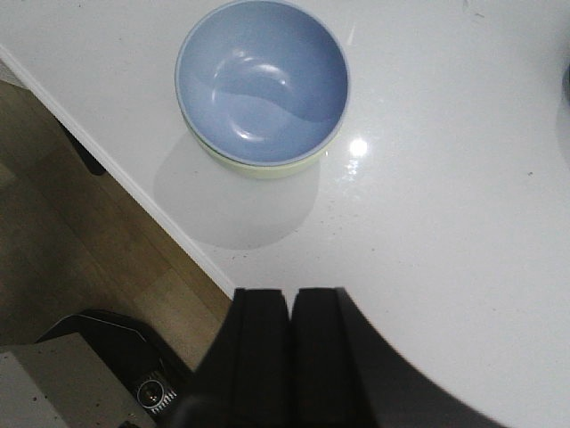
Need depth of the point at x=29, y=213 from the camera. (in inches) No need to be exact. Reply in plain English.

The distance between the lens and the point at x=29, y=213 is 42 in.

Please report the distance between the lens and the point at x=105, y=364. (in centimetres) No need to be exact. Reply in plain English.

In this image, the depth of the point at x=105, y=364 is roughly 85 cm.

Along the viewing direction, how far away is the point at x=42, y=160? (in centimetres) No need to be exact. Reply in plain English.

Along the camera's viewing axis, the point at x=42, y=160 is 114 cm out.

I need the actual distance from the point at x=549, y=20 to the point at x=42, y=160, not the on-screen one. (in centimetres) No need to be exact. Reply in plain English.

As the crow flies, the point at x=549, y=20 to the point at x=42, y=160 is 112 cm.

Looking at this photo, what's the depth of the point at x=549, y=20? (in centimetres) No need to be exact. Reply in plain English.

The estimated depth of the point at x=549, y=20 from the camera is 48 cm.

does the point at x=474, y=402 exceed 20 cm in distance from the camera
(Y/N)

Y

